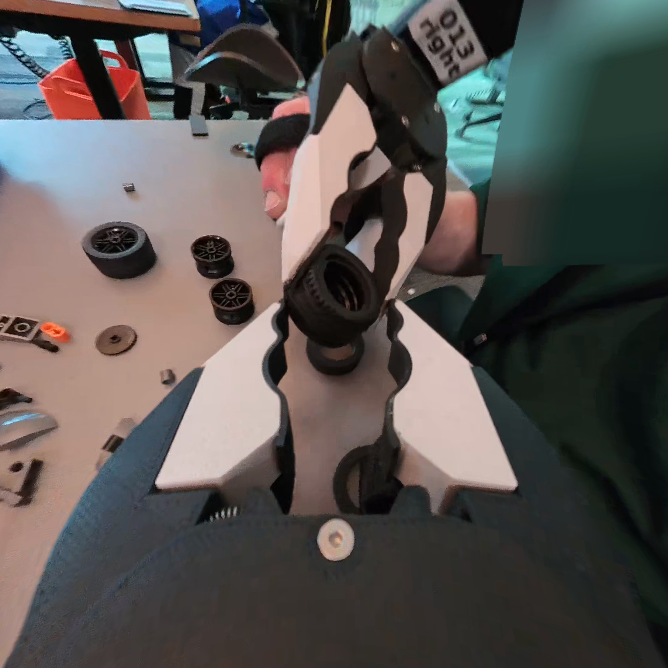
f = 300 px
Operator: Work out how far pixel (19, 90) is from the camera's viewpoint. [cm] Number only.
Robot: 179
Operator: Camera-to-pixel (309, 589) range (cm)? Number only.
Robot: 4
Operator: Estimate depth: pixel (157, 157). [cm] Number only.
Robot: 33
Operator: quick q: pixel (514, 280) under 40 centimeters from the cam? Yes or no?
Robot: yes
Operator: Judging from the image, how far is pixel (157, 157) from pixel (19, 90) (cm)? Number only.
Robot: 253
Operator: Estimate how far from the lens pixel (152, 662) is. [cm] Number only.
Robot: 4
